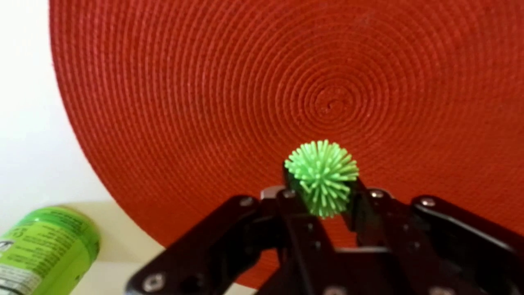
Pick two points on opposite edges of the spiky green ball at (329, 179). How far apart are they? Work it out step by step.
Actual span ≈ 3.7 cm
Opposite edges: (309, 143), (345, 209)
Apparent span = √((345 − 309)² + (209 − 143)²) = 75 px
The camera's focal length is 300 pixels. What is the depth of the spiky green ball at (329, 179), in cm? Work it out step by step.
Distance from the camera = focal length × actual span / apparent span = 300 × 3.7 / 75 = 14.8 cm
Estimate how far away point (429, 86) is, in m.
0.19
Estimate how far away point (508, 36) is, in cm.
17.4
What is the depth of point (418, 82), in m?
0.19
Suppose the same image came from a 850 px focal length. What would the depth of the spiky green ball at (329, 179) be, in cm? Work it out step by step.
Distance from the camera = focal length × actual span / apparent span = 850 × 3.7 / 75 = 41.9 cm
